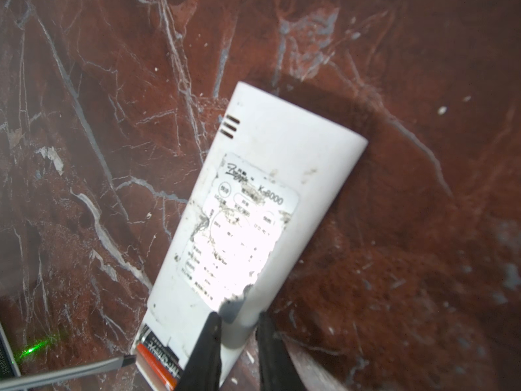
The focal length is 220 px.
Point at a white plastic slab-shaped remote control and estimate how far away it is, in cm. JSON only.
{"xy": [283, 157], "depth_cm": 8.1}
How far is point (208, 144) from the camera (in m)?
0.118
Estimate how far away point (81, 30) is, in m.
0.172
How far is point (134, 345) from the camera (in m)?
0.130
